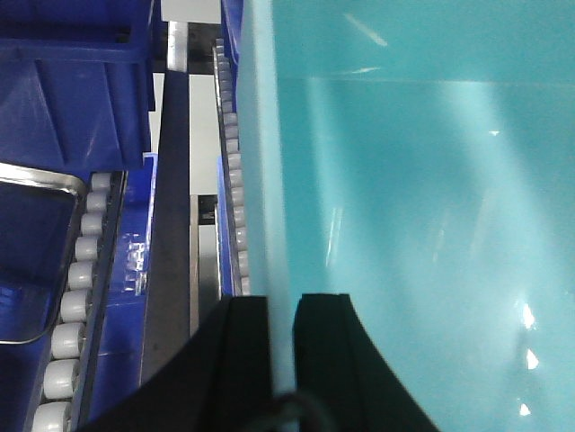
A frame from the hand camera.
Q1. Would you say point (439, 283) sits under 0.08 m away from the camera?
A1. No

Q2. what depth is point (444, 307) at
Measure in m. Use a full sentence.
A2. The estimated depth of point (444, 307) from the camera is 0.199 m.

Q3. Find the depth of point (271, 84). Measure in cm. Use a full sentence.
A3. In this image, the depth of point (271, 84) is roughly 13.7 cm.

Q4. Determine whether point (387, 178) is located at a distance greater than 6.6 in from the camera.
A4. Yes

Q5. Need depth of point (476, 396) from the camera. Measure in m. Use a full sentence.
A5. The distance from the camera to point (476, 396) is 0.190 m.

